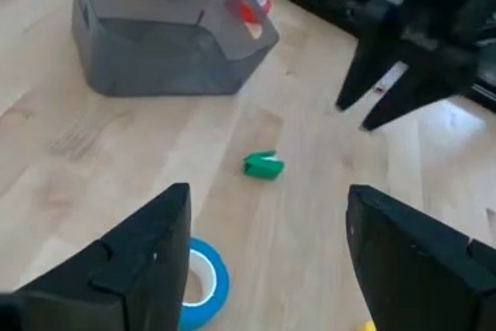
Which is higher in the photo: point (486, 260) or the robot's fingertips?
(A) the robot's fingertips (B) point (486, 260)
(A)
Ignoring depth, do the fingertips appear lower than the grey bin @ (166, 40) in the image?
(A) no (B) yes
(B)
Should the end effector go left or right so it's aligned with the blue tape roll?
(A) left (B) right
(A)
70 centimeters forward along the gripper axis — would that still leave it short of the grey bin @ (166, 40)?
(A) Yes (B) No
(B)
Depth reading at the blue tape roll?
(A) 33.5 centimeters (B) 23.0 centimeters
(A)
